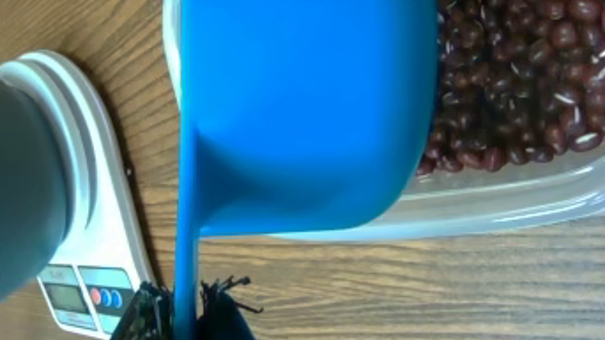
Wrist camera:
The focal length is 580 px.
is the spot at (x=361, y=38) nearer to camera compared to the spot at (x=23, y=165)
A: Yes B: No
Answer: A: Yes
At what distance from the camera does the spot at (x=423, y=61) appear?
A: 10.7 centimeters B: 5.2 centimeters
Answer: A: 10.7 centimeters
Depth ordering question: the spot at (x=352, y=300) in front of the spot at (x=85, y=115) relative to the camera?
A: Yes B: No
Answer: A: Yes
